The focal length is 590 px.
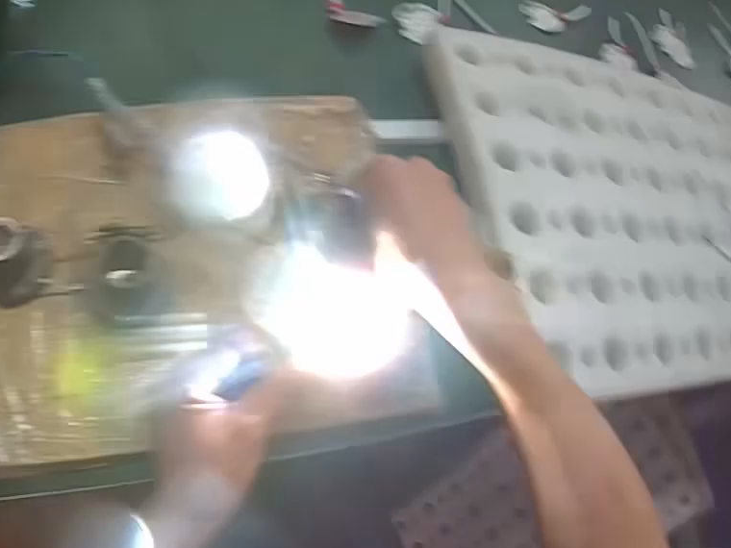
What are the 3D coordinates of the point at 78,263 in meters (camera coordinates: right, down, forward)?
(-0.199, -0.010, 0.380)

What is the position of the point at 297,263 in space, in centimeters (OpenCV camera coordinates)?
(-5.0, -0.8, 43.5)

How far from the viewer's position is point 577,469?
12.36 inches

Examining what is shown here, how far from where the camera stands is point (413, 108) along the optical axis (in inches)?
24.29

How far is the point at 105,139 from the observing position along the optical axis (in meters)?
0.412

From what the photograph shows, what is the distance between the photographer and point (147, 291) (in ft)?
1.284

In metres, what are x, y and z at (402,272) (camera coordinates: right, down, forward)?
(0.030, -0.001, 0.477)

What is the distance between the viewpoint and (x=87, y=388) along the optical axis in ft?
1.157

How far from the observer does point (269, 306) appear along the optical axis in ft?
1.378

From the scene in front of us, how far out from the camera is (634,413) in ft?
3.153

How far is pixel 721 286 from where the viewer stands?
1.942ft

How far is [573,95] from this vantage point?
0.604m
